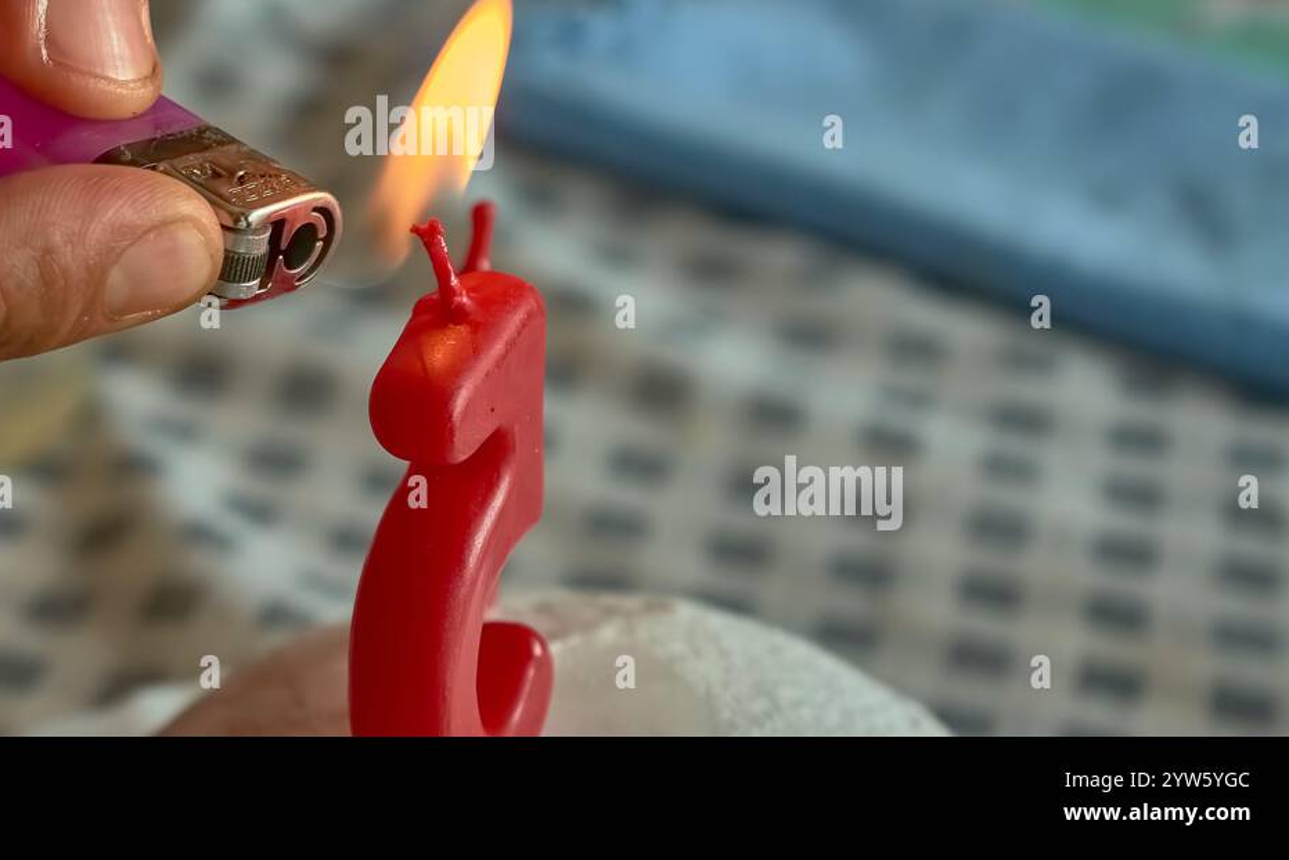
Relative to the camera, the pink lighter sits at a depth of 29.5 centimetres.
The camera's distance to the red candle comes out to 29.6 centimetres.
